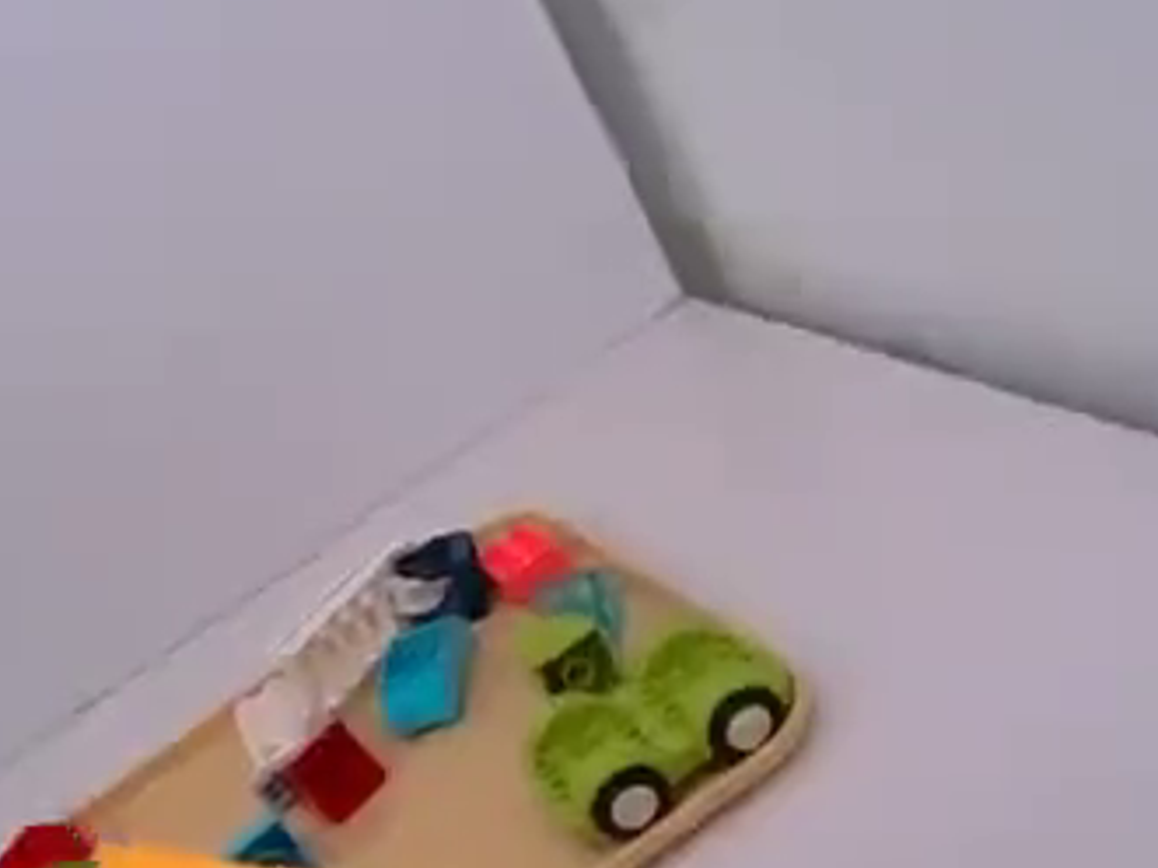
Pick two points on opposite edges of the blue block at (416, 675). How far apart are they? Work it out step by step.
Real span ~ 3.9 cm
Opposite edges: (379, 675), (467, 675)
Span in pixels = 467 - 379 = 88 px
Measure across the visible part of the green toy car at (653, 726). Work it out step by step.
Real span ~ 9.1 cm
Opposite edges: (550, 800), (761, 650)
Span in pixels = sqrt((761 - 550)**2 + (800 - 650)**2) = 259 px
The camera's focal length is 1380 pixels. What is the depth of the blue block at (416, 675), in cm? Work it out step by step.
Depth = focal length * real span / span in pixels = 1380 * 3.9 / 88 = 61.2 cm
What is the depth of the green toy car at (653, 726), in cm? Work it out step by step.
Depth = focal length * real span / span in pixels = 1380 * 9.1 / 259 = 48.5 cm
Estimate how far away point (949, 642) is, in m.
0.482
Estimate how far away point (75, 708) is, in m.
0.811
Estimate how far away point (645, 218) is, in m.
0.826
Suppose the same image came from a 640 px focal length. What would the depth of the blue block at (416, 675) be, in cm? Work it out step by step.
Depth = focal length * real span / span in pixels = 640 * 3.9 / 88 = 28.4 cm
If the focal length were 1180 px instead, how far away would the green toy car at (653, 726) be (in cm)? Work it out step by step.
Depth = focal length * real span / span in pixels = 1180 * 9.1 / 259 = 41.5 cm
